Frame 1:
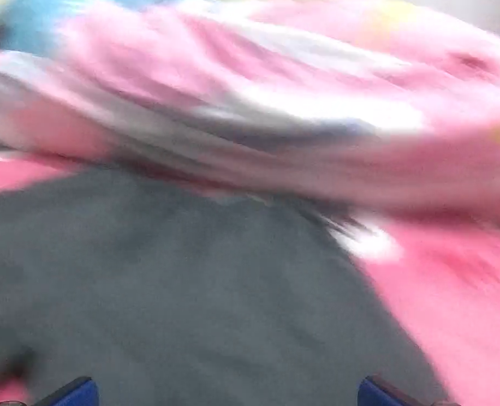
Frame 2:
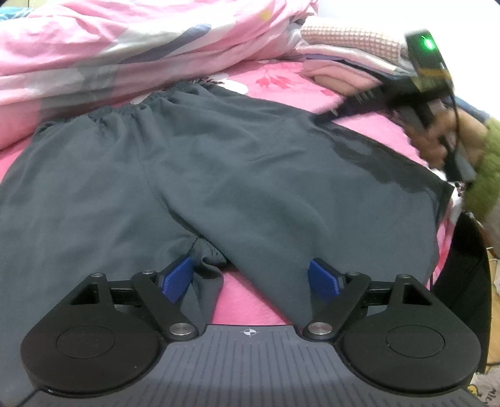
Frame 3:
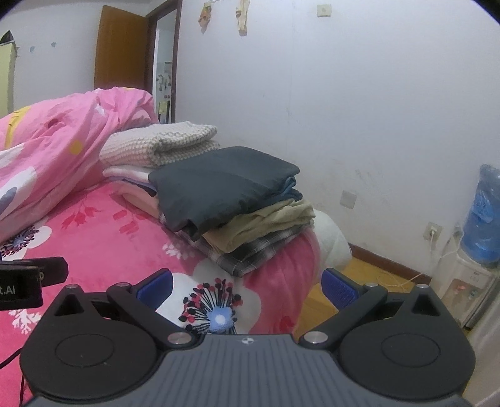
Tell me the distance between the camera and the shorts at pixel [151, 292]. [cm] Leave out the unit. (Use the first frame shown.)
30.4
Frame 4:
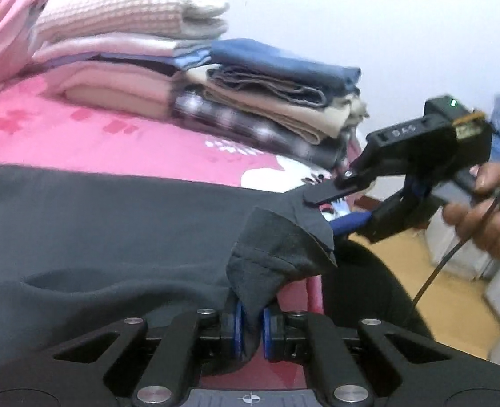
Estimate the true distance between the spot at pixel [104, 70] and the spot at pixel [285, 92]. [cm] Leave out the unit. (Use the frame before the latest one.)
190.3
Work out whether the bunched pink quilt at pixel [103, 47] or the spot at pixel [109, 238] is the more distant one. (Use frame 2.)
bunched pink quilt at pixel [103, 47]
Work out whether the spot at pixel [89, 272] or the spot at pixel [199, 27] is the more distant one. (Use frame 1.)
spot at pixel [199, 27]
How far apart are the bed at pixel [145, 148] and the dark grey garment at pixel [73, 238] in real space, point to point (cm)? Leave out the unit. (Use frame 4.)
19.8
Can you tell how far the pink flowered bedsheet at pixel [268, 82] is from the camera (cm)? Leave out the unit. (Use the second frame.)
51.2
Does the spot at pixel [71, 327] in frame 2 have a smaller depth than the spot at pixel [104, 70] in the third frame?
Yes.
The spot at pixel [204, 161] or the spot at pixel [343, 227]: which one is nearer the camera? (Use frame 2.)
spot at pixel [343, 227]
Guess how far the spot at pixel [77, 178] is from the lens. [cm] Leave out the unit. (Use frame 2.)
18.6
